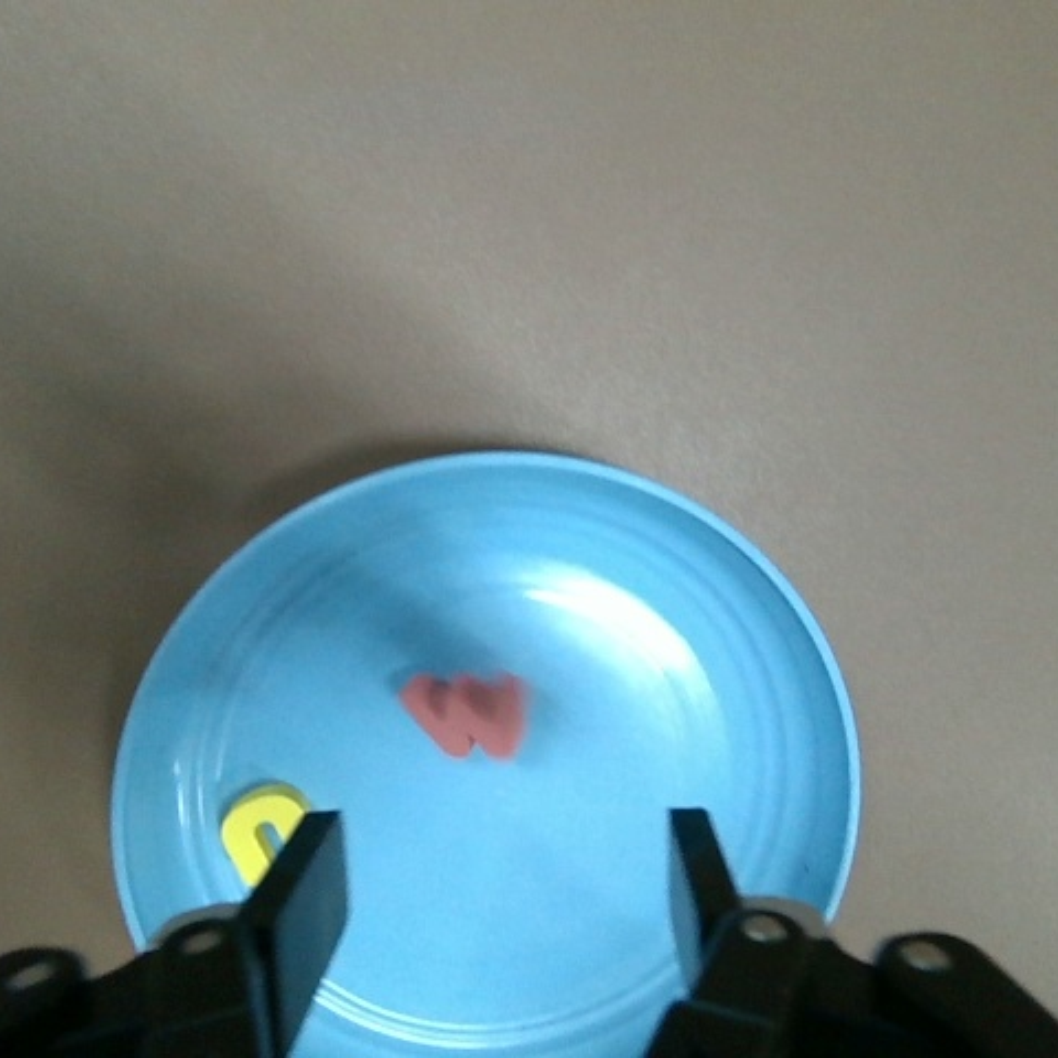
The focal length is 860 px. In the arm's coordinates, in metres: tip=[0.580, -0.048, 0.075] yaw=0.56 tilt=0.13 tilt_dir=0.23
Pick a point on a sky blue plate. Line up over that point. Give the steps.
Sky blue plate: pixel (510, 902)
Spot straight below the gripper: (487, 706)
Gap right in the picture: about 0.005 m
Gap up in the picture: about -0.060 m
Picture right, in the arm's axes = (cos(yaw), sin(yaw)) = (cos(0.56), sin(0.56)) = (0.847, 0.531)
Picture up, in the arm's axes = (-sin(yaw), cos(yaw)) = (-0.531, 0.847)
Move = gap right * picture right + gap up * picture up = 0.005 * (0.847, 0.531) + (-0.060) * (-0.531, 0.847) = (0.036, -0.048) m
New position = tip + move = (0.580, -0.048) + (0.036, -0.048) = (0.616, -0.096) m
Length of the move = sqrt(0.036^2 + (-0.048)^2) = 0.060 m
Lined up already (within 0.02 m)? 0.060 >= 0.02, so no
